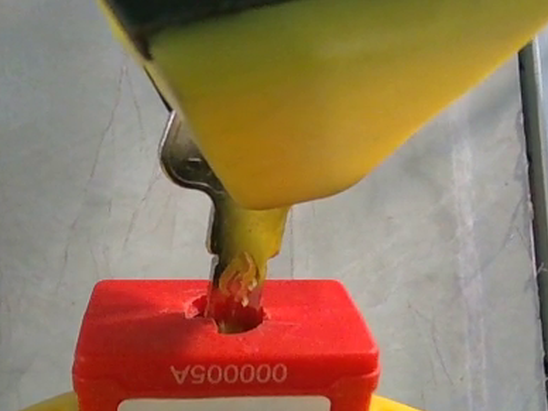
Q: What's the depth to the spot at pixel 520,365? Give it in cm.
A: 22.0
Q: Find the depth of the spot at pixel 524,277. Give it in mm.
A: 224
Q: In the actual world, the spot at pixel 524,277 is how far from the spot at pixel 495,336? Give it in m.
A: 0.026
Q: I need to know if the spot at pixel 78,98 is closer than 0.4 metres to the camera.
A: Yes
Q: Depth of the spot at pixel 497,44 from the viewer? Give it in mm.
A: 43
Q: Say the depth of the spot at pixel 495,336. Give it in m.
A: 0.221
